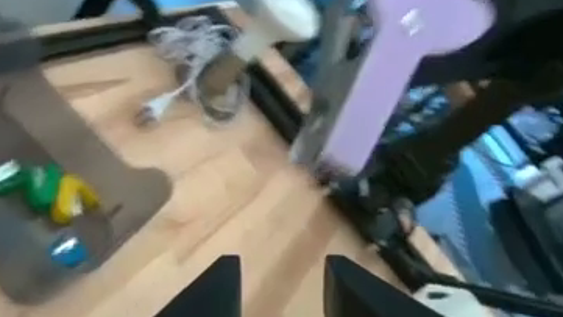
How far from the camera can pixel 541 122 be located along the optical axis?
202.9cm

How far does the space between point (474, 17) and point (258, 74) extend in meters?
0.674

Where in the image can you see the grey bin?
(3, 199)

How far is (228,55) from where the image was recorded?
2.109 ft

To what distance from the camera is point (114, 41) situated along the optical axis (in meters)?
0.595

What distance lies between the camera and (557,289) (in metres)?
2.301

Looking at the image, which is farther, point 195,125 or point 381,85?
point 195,125

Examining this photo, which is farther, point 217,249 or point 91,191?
point 217,249

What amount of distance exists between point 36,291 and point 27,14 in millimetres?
1726

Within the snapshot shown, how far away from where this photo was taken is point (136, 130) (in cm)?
54.4

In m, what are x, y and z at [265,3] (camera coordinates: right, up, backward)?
(-0.019, 0.172, -0.575)

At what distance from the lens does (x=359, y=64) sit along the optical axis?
0.380 ft

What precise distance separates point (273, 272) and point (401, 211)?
269mm

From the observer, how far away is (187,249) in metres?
0.498

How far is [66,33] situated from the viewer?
1.732ft

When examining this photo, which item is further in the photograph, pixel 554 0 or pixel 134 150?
pixel 134 150

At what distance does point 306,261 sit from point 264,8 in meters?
0.303

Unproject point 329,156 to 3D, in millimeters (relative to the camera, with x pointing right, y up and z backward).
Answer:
(10, 0, -113)

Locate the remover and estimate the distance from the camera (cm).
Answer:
(392, 35), 11.7 cm
